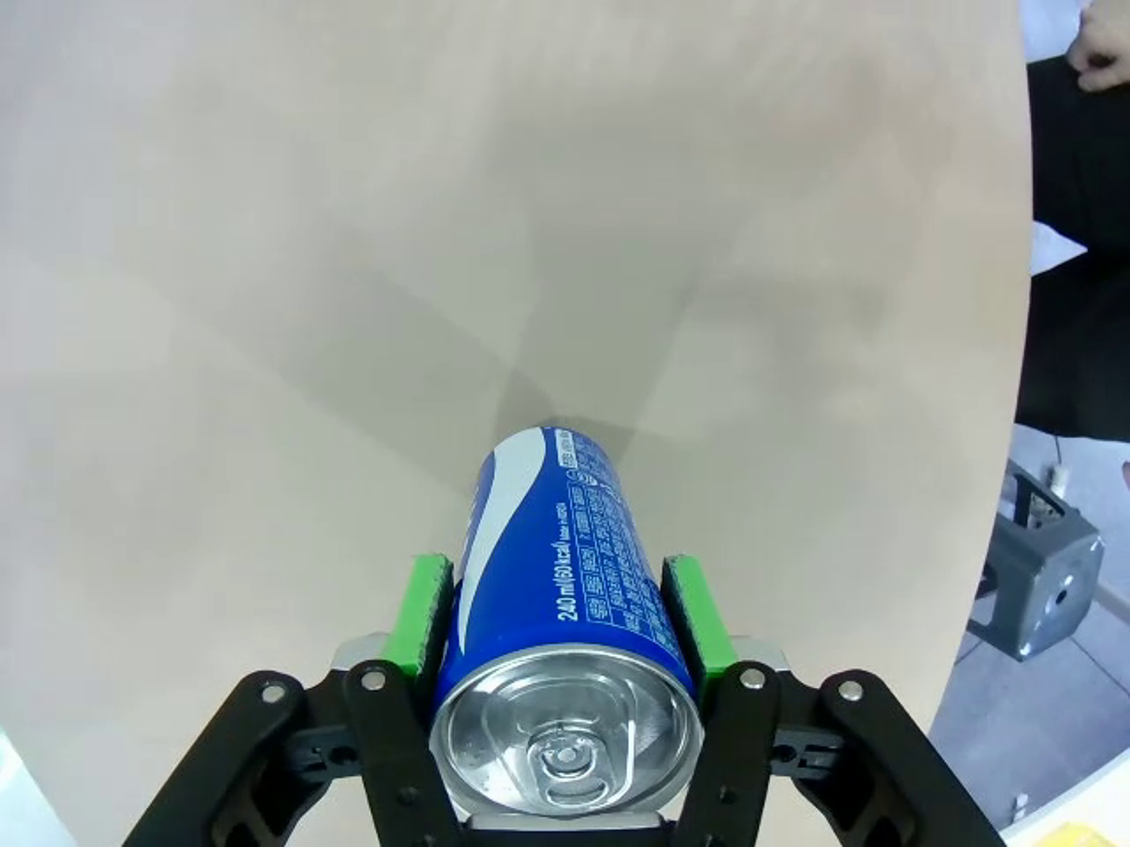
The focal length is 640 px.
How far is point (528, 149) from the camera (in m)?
0.21
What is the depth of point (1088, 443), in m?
1.40
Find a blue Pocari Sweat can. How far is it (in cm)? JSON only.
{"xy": [567, 719], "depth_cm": 10.4}
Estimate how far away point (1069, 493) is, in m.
1.45
